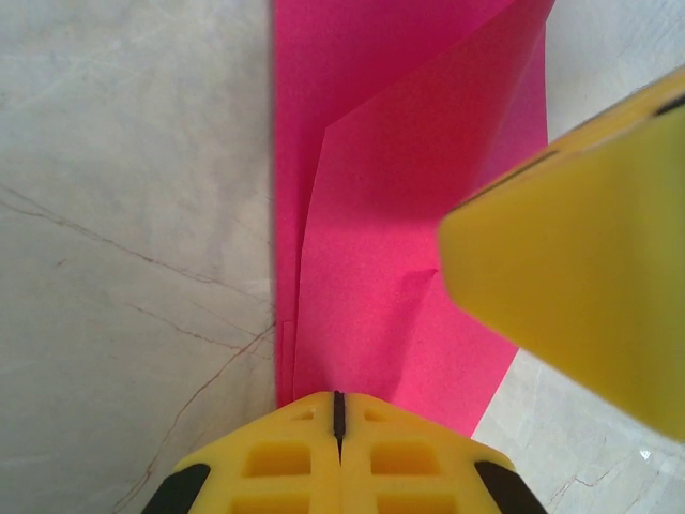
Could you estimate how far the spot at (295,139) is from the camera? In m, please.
0.086
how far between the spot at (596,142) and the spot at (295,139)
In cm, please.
5.7
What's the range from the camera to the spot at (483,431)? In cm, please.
12.7
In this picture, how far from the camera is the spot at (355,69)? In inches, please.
3.7
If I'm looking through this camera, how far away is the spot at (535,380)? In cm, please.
14.0
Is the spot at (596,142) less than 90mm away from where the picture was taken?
yes
